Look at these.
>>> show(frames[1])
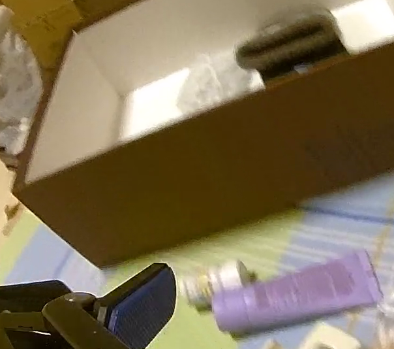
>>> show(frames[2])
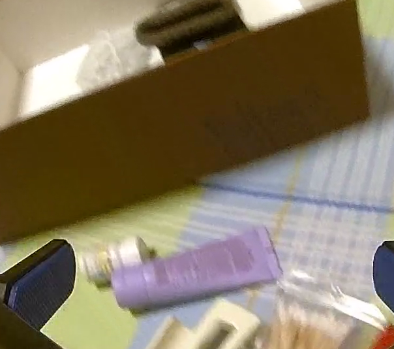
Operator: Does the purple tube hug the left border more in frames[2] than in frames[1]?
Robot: yes
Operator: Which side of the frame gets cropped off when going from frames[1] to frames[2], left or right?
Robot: left
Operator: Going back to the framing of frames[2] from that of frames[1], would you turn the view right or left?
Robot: right
